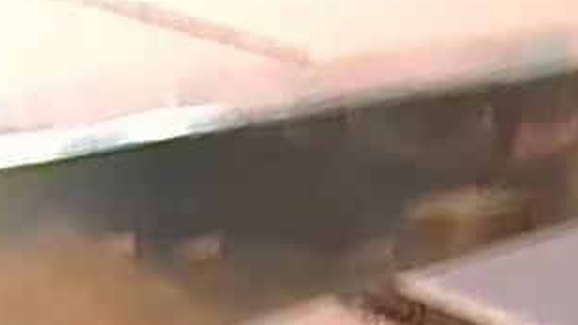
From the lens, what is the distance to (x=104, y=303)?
1.548m

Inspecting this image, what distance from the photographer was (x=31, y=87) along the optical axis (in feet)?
3.351

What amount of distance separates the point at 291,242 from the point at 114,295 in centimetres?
21.4

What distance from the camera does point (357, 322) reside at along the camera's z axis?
1.061m

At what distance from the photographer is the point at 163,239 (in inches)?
59.40

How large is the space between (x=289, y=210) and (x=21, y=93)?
504mm

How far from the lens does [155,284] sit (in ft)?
5.023

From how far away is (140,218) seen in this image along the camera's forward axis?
1515 mm

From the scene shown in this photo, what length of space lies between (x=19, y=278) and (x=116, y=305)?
11.3cm

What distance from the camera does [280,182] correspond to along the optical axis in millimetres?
1457

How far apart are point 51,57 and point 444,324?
350mm

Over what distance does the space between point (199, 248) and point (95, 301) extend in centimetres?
14.1

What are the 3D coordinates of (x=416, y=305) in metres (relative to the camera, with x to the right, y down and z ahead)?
(0.097, 0.109, 1.070)

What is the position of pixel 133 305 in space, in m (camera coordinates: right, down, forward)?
(-0.172, 0.157, 1.539)

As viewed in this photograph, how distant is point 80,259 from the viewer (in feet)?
5.065

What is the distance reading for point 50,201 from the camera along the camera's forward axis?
1.538 metres

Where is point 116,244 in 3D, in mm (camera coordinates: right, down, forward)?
(-190, 90, 1535)

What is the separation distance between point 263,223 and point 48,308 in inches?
10.64
